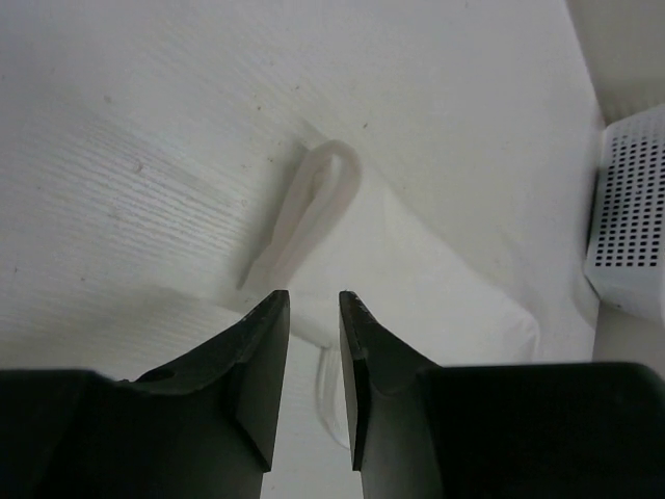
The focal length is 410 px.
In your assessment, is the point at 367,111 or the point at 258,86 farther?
the point at 367,111

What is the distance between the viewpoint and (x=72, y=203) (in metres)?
0.141

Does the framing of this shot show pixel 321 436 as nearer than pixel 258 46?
No

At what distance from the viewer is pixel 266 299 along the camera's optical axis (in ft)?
0.433

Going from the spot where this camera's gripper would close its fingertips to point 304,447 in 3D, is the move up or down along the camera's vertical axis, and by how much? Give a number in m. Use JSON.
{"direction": "down", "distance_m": 0.092}

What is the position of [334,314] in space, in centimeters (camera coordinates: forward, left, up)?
(22.9, -0.5, -3.3)

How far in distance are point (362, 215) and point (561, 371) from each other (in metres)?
0.207

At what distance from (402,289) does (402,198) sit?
64 mm

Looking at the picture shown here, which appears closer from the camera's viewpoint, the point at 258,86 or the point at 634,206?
the point at 258,86

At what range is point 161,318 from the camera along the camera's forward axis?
0.166m

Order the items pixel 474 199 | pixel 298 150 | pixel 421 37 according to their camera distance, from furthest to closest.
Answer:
1. pixel 474 199
2. pixel 421 37
3. pixel 298 150

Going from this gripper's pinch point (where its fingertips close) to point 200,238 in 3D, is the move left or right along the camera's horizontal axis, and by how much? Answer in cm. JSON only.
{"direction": "left", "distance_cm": 5.0}

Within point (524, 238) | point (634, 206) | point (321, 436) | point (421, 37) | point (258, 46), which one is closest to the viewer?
point (258, 46)

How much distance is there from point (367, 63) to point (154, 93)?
13.9cm

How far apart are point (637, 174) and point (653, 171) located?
19mm

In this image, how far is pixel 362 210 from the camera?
0.778 ft

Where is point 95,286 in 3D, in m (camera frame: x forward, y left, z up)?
(0.148, 0.084, -0.011)

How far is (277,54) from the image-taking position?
20.0 centimetres

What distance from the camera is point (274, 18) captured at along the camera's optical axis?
0.197m

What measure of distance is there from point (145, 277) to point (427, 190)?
0.696 ft

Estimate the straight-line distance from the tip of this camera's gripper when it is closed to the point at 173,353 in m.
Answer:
0.067

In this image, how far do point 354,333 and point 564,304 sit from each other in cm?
58.5

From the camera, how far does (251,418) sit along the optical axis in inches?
3.38

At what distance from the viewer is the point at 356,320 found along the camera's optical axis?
0.108m

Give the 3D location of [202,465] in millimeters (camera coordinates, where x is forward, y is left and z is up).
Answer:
(61, 19, -32)

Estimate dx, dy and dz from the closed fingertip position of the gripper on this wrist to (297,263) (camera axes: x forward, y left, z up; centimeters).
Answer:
(5.4, 0.9, 1.2)

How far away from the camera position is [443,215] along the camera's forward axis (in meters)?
0.320
